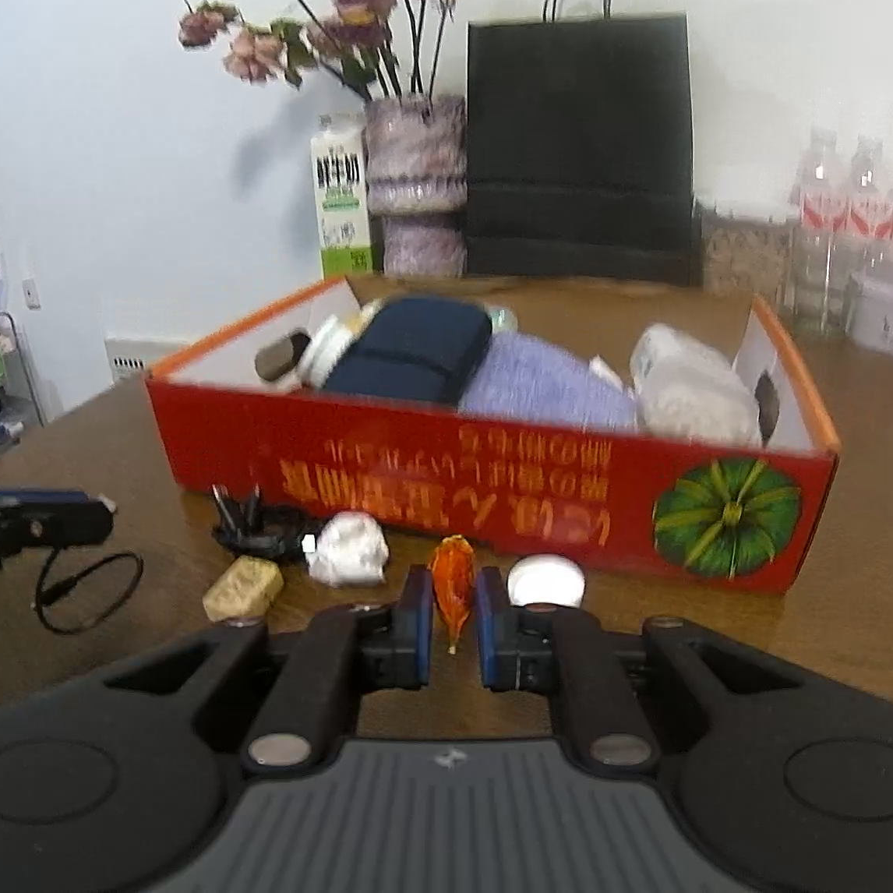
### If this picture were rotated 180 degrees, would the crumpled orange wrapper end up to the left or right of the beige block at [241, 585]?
Left.

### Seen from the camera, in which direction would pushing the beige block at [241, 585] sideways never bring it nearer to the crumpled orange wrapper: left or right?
Left.

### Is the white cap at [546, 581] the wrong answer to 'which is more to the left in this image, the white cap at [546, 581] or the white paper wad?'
Yes.

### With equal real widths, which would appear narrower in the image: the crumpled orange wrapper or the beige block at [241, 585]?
The beige block.

